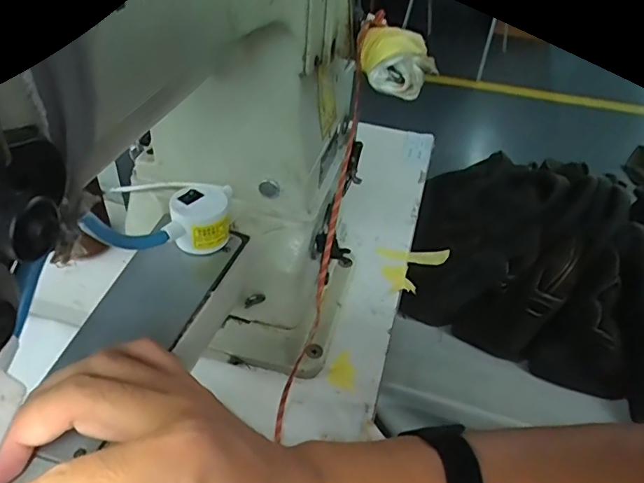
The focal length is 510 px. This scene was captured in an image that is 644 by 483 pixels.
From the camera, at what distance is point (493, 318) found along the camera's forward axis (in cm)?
64.7

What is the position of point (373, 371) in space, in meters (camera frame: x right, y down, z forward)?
(0.046, 0.117, 0.456)

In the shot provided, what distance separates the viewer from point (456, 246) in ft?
2.165

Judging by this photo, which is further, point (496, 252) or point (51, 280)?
point (496, 252)

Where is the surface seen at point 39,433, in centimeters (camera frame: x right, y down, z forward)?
(-11.6, 7.9, 20.8)

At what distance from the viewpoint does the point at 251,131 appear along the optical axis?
332 mm

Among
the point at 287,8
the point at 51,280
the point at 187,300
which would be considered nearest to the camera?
the point at 287,8

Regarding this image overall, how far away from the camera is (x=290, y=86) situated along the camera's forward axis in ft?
0.995

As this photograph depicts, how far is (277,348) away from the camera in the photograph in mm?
430

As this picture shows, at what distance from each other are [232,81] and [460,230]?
43.0cm

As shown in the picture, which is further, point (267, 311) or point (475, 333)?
point (475, 333)

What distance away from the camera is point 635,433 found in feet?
1.011

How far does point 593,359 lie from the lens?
607mm

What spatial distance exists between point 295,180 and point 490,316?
0.407 metres

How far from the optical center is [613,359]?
1.929 ft

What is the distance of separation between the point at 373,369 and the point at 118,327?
24.5 cm

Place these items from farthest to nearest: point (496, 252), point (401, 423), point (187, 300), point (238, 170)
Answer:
point (401, 423) > point (496, 252) > point (238, 170) > point (187, 300)

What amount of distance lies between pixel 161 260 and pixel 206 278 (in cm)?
3.5

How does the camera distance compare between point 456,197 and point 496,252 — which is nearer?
point 496,252

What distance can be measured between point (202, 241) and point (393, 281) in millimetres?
271

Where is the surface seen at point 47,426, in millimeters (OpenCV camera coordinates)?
(-112, 76, 207)

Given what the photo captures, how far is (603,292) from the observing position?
1.931 ft

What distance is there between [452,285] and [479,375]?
14.0 cm
